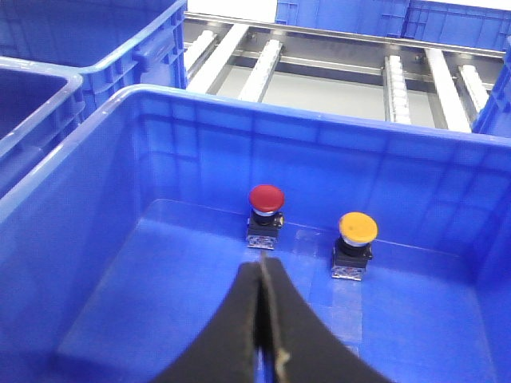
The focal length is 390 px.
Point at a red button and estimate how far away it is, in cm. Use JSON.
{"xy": [267, 197], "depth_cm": 42.8}
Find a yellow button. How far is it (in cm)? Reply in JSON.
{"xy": [357, 227], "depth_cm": 40.2}
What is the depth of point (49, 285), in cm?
33.7
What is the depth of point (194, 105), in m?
0.423
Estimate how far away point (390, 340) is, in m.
0.395
